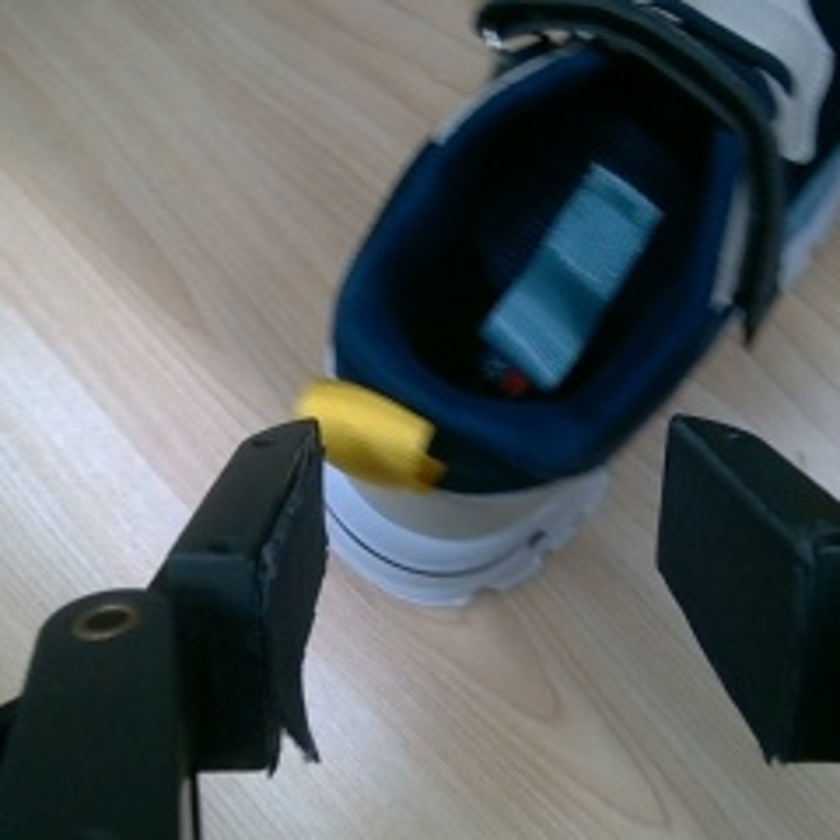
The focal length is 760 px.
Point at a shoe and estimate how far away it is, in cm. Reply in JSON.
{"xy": [610, 211], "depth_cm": 17.6}
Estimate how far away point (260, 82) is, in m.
0.252
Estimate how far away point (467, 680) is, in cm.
21.1
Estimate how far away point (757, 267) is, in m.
0.150
